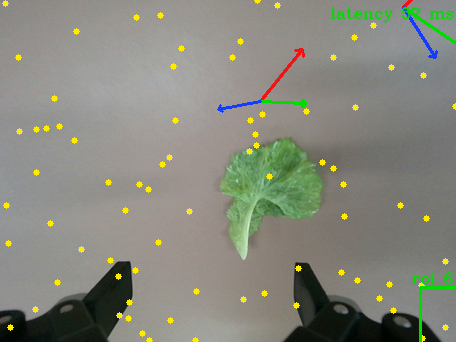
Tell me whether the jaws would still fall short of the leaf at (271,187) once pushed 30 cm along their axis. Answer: Nope
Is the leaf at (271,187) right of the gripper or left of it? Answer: right
